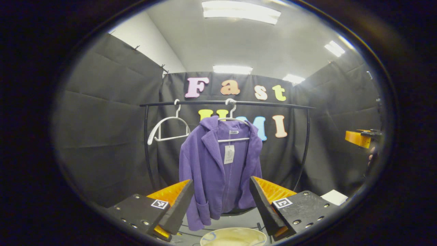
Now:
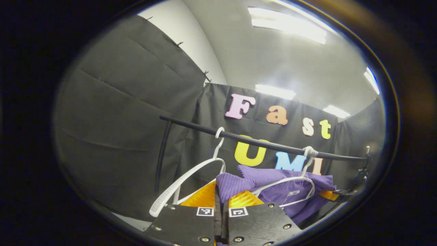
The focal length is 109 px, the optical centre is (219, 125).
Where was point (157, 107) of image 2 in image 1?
[129, 103]
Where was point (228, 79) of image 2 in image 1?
[186, 67]
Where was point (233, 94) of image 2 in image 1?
[188, 78]
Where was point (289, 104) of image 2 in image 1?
[240, 77]
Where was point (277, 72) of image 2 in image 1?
[230, 51]
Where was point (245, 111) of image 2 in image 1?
[201, 90]
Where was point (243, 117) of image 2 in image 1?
[201, 94]
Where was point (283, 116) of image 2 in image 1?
[235, 87]
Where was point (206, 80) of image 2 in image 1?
[164, 71]
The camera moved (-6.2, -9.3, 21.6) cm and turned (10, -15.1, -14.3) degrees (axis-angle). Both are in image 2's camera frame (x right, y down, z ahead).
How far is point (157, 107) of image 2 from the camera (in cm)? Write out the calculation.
Same point in image 1: (129, 103)
Lens distortion: too large to triangulate
Depth by eye ≈ 74.2 cm
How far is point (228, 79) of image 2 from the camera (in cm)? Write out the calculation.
Same point in image 1: (186, 67)
Lens distortion: too large to triangulate
Depth by eye ≈ 320.1 cm
